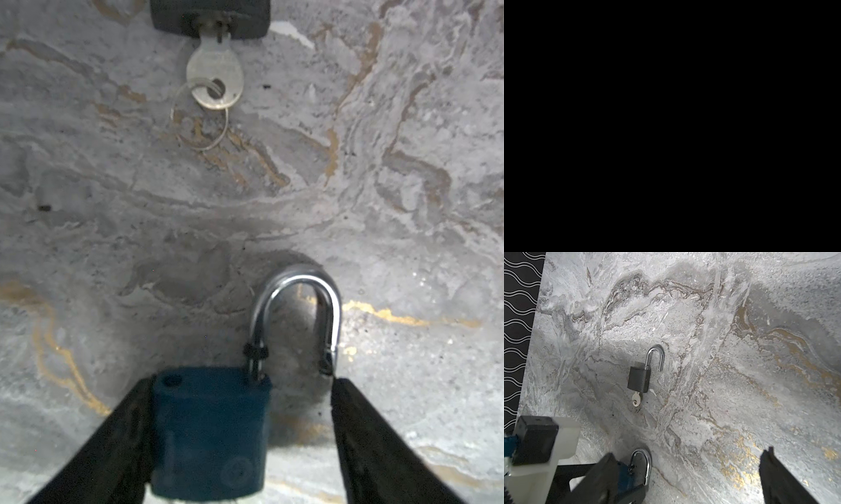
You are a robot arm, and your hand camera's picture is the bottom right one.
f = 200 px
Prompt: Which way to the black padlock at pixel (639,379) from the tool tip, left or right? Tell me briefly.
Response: From what I can see, left.

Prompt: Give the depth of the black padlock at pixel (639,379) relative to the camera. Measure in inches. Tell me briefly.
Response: Estimated at 10.1 inches.

